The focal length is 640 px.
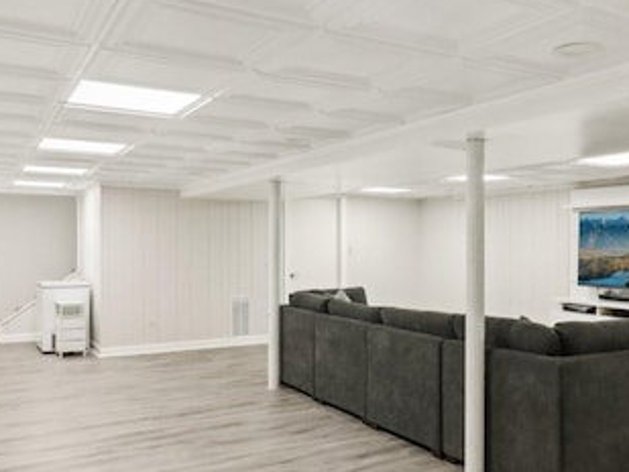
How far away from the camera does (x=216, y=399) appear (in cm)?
628

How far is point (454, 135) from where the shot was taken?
160 inches

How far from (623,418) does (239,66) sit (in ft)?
9.53

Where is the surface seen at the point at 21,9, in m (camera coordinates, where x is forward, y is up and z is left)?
(2.56, 0.84, 1.08)

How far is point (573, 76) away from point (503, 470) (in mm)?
2318

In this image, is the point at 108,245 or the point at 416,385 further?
the point at 108,245

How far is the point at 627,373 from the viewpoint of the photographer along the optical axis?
3.61 meters

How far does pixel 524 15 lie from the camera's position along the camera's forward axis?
241 centimetres

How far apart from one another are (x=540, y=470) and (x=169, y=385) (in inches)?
177

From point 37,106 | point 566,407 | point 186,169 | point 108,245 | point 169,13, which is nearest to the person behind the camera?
point 169,13

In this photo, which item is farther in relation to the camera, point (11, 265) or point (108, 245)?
point (11, 265)

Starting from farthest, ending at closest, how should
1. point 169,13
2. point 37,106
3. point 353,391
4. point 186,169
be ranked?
1. point 186,169
2. point 353,391
3. point 37,106
4. point 169,13

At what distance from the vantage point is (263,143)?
5381mm

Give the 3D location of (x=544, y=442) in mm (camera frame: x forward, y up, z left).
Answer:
(3466, -1165, -1299)

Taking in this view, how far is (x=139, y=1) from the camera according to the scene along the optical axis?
2.43 metres

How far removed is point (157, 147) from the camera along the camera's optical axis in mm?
5695

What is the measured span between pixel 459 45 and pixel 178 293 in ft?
24.2

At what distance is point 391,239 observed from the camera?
35.6 ft

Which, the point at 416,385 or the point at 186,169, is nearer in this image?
the point at 416,385

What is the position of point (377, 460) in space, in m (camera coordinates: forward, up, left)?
(4.34, -1.55, -0.44)

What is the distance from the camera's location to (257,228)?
10121 millimetres

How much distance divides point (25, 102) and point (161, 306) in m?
5.54

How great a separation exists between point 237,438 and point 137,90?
2681 millimetres
